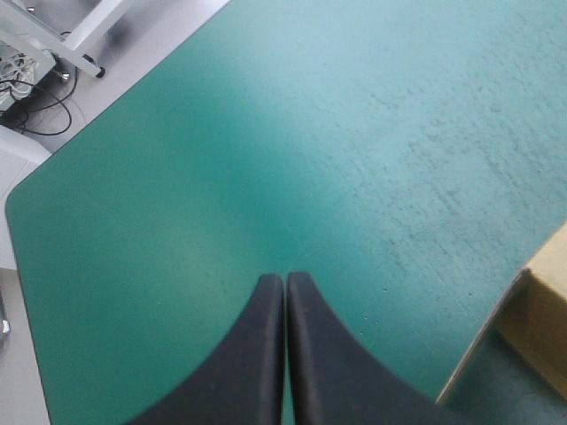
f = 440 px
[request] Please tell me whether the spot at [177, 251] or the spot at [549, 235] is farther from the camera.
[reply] The spot at [177, 251]
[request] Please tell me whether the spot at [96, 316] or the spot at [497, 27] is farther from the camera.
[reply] The spot at [96, 316]
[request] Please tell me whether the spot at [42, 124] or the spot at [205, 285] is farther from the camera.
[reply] The spot at [42, 124]
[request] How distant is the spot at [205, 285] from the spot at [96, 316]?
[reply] 147 mm
